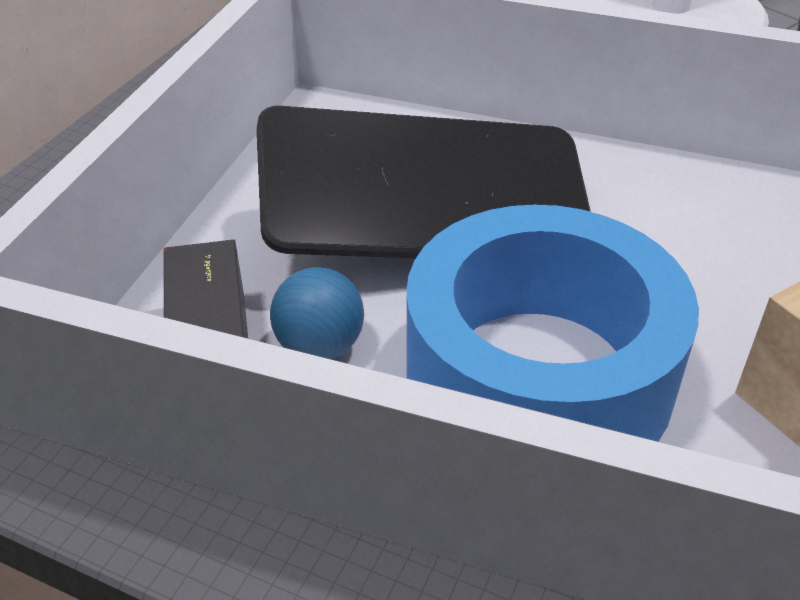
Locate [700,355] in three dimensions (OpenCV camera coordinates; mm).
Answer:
(130, 24, 404)

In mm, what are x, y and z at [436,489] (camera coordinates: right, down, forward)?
(12, 63, 309)

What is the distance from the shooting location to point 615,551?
29.9 centimetres

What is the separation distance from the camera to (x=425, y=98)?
553mm

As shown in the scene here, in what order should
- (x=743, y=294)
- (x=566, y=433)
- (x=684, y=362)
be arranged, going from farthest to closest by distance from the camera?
(x=743, y=294), (x=684, y=362), (x=566, y=433)

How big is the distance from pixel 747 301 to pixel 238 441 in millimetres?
244

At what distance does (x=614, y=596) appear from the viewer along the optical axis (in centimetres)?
31.6

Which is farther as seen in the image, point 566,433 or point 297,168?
point 297,168

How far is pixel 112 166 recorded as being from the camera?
40.1cm

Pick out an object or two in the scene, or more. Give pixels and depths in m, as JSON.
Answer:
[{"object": "ball", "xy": [317, 313], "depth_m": 0.375}, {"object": "phone", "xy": [399, 177], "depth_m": 0.436}]

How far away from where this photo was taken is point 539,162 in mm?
462

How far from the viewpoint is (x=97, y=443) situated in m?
0.36

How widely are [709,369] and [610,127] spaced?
0.590 ft

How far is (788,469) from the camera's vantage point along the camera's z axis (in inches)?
14.15

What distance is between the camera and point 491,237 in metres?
0.39

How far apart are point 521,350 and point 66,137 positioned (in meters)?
0.30

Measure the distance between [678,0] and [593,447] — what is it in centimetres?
43.0

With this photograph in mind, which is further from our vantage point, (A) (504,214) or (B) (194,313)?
(A) (504,214)
